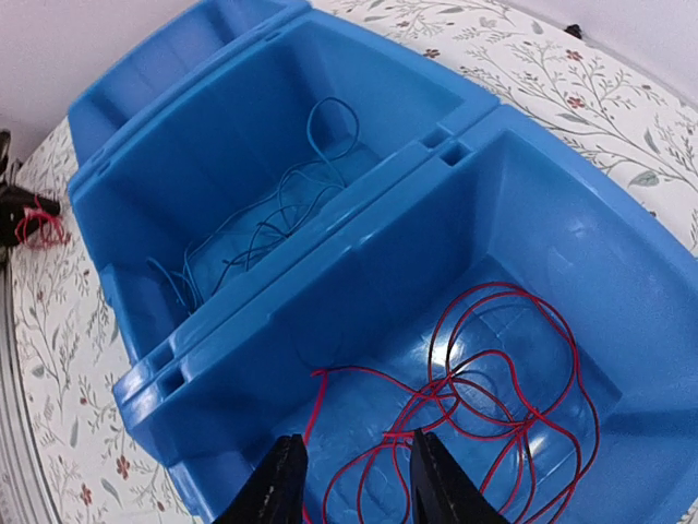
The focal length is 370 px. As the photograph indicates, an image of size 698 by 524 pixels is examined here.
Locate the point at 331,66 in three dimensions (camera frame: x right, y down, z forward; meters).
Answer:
(-0.013, -0.129, 0.225)

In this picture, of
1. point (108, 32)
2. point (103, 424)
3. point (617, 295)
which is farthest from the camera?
point (108, 32)

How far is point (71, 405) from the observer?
259mm

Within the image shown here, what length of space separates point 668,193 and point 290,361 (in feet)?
0.944

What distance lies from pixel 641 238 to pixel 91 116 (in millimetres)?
410

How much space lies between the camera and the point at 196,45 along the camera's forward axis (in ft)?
0.978

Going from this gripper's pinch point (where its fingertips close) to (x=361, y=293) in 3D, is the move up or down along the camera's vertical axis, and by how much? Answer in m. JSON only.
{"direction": "up", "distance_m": 0.038}

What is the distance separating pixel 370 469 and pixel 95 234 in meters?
0.230

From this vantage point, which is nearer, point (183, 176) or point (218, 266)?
point (183, 176)

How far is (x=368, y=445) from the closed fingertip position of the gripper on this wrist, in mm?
114

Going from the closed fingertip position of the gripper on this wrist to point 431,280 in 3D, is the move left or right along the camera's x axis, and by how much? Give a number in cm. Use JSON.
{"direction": "right", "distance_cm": 4.1}

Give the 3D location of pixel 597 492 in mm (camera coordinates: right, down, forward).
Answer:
(100, 94, 107)

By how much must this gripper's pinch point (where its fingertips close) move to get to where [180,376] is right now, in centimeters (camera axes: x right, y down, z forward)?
(-6.4, -0.9, 3.0)

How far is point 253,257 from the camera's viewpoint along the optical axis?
266 millimetres

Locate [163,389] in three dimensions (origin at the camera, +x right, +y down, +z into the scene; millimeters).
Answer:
(-69, 48, 120)

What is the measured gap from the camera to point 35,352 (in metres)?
0.298

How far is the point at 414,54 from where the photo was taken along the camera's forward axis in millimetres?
161

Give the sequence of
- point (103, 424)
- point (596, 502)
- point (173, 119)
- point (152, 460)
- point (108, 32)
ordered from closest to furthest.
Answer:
point (596, 502) < point (173, 119) < point (152, 460) < point (103, 424) < point (108, 32)

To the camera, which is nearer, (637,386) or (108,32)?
(637,386)

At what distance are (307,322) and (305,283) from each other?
24mm

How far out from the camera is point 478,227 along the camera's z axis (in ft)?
0.599

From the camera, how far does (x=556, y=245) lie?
0.493 ft

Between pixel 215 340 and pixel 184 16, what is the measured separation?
1.021 ft

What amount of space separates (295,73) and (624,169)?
25.3 centimetres

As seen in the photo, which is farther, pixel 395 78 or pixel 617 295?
pixel 395 78

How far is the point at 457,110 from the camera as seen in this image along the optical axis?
139 millimetres

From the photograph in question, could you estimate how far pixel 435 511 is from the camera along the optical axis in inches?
2.67
